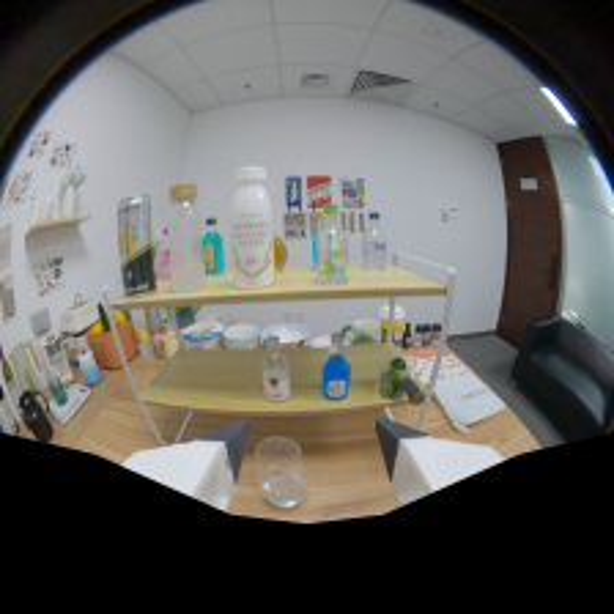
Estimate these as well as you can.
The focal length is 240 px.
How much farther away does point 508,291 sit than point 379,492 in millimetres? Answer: 1806 millimeters
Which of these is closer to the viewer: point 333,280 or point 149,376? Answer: point 333,280
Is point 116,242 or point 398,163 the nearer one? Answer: point 116,242
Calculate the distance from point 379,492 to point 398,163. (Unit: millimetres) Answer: 2349 millimeters
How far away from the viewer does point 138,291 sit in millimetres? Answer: 269 millimeters
